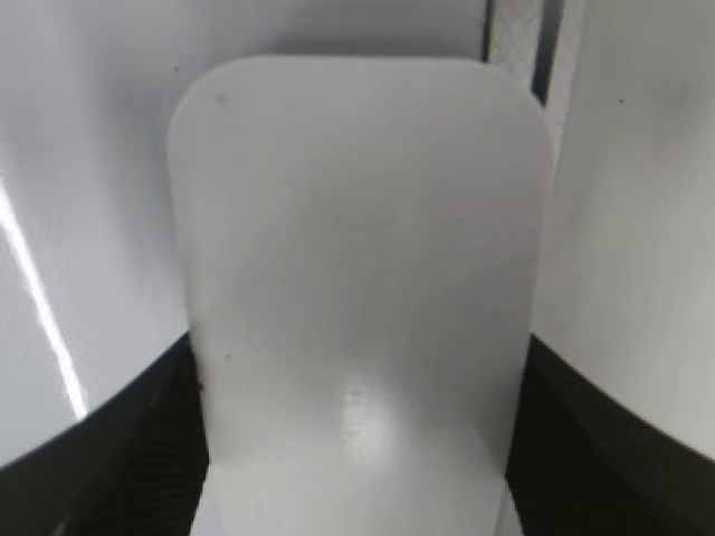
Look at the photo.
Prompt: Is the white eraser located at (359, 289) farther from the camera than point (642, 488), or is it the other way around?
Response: The white eraser located at (359, 289)

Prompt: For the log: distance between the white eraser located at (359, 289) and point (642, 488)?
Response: Approx. 5.2 centimetres

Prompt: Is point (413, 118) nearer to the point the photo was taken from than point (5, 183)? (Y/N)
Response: Y

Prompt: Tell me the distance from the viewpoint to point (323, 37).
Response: Approx. 11.5 centimetres

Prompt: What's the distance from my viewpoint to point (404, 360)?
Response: Approx. 10.3 centimetres

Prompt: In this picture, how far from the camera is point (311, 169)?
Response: Approx. 9.1 centimetres

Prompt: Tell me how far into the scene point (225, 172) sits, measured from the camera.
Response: Approx. 9.1 centimetres

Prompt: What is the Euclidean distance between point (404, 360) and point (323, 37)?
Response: Approx. 6.8 centimetres

